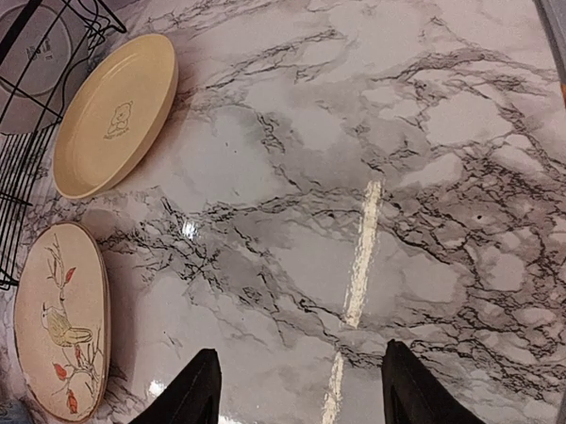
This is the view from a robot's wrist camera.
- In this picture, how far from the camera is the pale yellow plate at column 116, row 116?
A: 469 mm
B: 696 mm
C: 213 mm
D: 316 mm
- D: 316 mm
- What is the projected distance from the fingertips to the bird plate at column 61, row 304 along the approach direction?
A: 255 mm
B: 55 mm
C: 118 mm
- C: 118 mm
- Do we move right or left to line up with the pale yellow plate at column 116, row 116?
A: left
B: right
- A: left
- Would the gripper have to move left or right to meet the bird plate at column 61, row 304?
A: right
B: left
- B: left
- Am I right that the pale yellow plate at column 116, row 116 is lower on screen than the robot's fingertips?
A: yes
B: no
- B: no
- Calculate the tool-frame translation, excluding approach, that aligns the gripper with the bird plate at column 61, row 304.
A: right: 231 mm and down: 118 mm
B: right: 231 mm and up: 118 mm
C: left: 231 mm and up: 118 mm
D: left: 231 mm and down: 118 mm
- D: left: 231 mm and down: 118 mm
